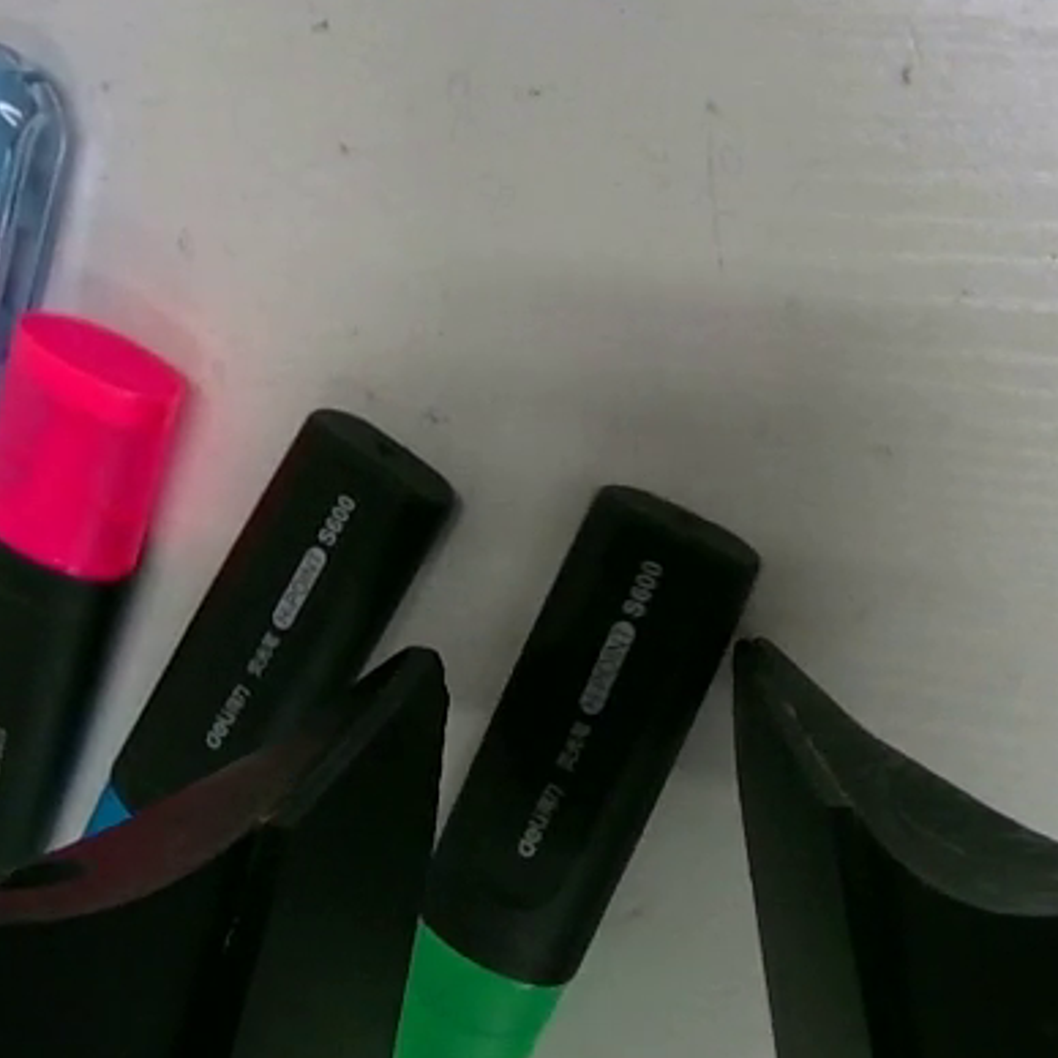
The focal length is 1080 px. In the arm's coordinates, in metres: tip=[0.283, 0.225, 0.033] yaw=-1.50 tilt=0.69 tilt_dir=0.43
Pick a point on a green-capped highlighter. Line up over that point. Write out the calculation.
Green-capped highlighter: pixel (609, 658)
Going straight down, the gripper lands at: (589, 667)
Offset right in the picture: about 0.004 m
Offset up in the picture: about 0.003 m
Picture right, in the arm's axes = (cos(yaw), sin(yaw)) = (cos(-1.50), sin(-1.50)) = (0.071, -0.997)
Picture up, in the arm's axes = (-sin(yaw), cos(yaw)) = (0.997, 0.071)
Move = offset right * picture right + offset up * picture up = 0.004 * (0.071, -0.997) + 0.003 * (0.997, 0.071) = (0.003, -0.004) m
New position = tip + move = (0.283, 0.225) + (0.003, -0.004) = (0.286, 0.221) m
Distance to move = sqrt(0.003^2 + (-0.004)^2) = 0.005 m
Already lined up (within 0.02 m)? 0.005 < 0.02, so yes
